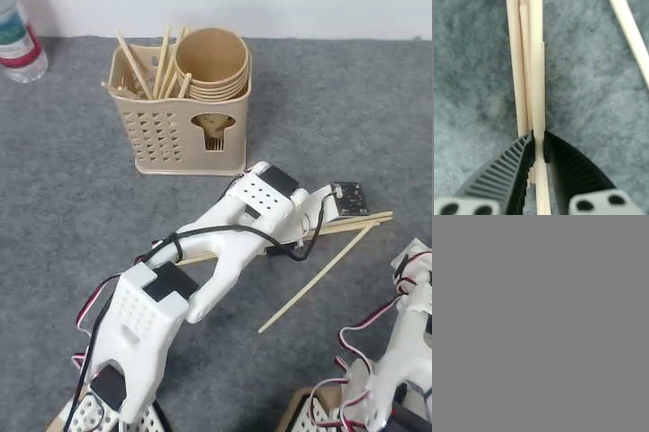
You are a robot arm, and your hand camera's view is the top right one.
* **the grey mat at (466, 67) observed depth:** 12.5 centimeters
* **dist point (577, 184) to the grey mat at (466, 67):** 9.2 centimeters
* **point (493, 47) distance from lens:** 11.9 centimeters
